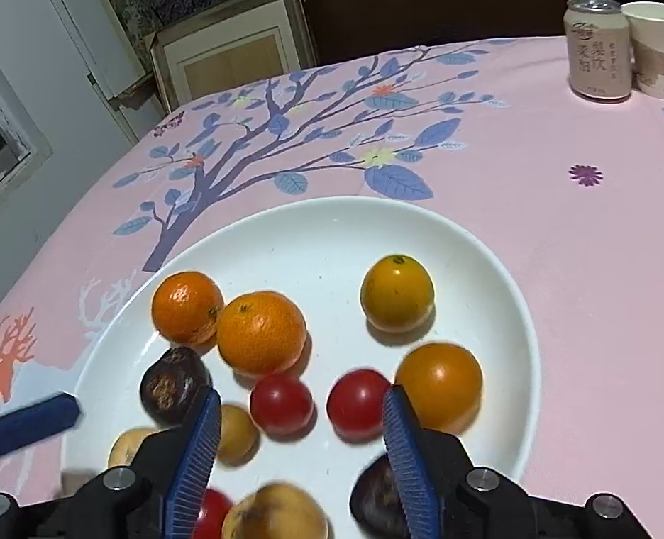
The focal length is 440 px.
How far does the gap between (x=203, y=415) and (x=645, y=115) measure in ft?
1.349

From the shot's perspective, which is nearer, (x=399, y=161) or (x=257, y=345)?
(x=257, y=345)

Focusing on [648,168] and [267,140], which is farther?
[267,140]

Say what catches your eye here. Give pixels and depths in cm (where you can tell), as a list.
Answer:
- paper cup (660, 47)
- can (594, 47): 29.9 cm
- red tomato (358, 403): 18.0 cm
- pink tablecloth (655, 264): 20.6 cm

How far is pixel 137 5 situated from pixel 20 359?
5.241 feet

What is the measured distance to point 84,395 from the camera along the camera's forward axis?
0.231 m

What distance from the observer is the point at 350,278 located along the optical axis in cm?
26.5

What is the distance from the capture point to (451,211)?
0.965 ft

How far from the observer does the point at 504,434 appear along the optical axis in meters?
0.154

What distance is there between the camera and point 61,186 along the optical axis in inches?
49.16

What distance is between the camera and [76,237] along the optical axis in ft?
1.488

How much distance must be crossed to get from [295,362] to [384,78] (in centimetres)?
38.8

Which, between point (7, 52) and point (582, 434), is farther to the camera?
point (7, 52)

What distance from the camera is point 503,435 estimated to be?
6.04 inches

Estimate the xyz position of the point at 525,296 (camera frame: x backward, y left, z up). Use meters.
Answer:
(-0.226, -0.108, -0.014)

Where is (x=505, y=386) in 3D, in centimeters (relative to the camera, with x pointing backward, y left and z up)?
(-16.9, -7.4, -4.8)

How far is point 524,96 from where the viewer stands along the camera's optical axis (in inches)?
14.70

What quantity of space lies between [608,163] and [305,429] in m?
0.283
